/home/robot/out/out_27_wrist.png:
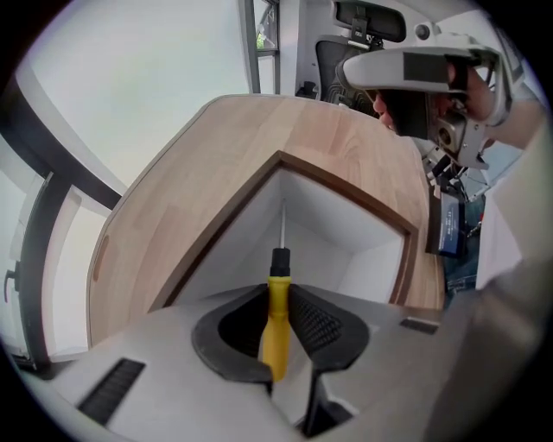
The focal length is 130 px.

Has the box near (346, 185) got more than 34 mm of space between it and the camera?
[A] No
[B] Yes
B
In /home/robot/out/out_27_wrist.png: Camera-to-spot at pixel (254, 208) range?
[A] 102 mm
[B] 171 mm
A
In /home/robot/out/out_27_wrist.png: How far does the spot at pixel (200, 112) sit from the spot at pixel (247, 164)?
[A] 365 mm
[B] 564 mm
A
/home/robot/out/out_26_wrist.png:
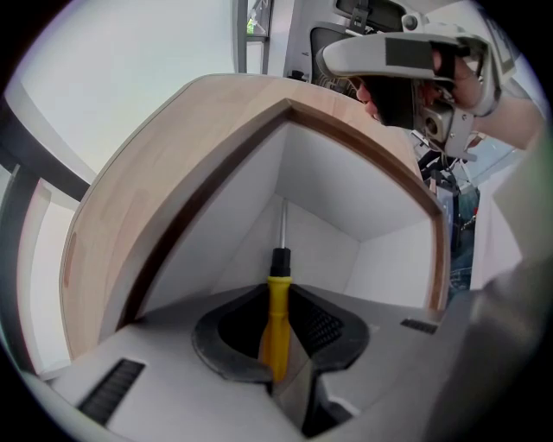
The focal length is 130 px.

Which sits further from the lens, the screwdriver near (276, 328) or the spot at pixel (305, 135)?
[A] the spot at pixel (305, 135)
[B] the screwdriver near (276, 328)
B
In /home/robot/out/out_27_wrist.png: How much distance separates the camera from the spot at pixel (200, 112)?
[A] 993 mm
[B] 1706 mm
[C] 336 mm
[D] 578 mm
C
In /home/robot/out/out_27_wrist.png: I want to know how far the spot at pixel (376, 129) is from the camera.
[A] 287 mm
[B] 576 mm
A
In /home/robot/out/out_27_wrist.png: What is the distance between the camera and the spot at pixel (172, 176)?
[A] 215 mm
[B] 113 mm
A
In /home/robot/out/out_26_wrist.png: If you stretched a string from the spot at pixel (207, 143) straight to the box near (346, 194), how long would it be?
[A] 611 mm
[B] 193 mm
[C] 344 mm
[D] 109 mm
B
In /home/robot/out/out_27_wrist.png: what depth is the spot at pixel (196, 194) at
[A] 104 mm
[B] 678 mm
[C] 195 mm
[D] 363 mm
C
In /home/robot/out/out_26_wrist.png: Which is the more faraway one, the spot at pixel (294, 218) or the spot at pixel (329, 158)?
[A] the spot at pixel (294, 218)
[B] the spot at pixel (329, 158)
A
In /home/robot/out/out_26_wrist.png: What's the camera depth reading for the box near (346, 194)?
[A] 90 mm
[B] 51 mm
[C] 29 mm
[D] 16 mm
A
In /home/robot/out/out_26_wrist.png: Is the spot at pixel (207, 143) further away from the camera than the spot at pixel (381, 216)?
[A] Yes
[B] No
A
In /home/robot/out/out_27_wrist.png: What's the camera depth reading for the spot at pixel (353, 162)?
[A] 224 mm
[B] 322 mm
A
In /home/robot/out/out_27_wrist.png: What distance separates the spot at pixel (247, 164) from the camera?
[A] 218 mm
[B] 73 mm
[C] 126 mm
A
